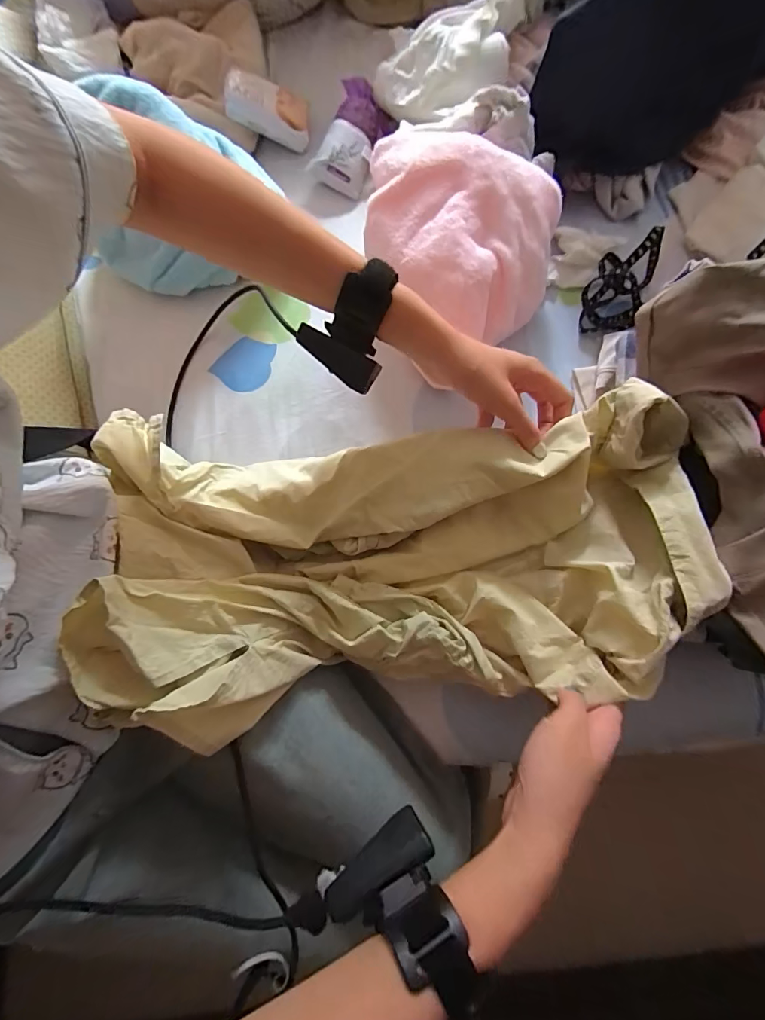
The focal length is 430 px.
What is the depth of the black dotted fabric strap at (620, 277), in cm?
46.3
